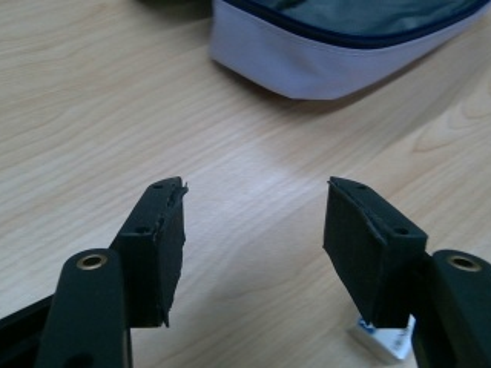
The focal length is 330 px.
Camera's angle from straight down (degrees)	34
